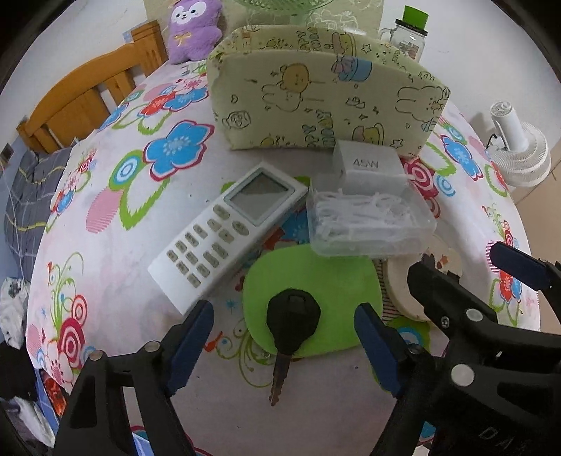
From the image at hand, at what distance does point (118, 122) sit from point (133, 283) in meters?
0.291

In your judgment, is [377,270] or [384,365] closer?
[384,365]

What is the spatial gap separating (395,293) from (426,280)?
5.4 cm

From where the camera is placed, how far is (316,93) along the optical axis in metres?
0.125

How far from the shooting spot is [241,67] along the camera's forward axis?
103 mm

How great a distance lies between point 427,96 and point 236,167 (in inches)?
7.01

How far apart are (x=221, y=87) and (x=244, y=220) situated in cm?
9.9

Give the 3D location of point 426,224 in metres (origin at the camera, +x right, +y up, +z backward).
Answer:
(0.101, 0.015, -0.127)

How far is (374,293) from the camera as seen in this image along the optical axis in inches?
5.18

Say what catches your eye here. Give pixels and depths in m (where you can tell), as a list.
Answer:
- clear plastic case [368, 220]
- pale green fabric organizer box [325, 102]: 0.132 m
- black-headed key [290, 322]: 0.118 m
- white remote control [228, 235]: 0.132 m

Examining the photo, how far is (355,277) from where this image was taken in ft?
0.442

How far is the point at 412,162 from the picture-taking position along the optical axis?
7.54 inches

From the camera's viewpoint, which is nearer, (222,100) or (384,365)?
(384,365)

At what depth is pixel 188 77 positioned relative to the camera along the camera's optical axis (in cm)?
27.5

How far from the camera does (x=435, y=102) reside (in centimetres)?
11.5

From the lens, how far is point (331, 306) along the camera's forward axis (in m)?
0.127

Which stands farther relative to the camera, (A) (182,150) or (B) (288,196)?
(A) (182,150)

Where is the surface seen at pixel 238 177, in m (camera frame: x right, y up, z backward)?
(-0.038, 0.058, -0.174)
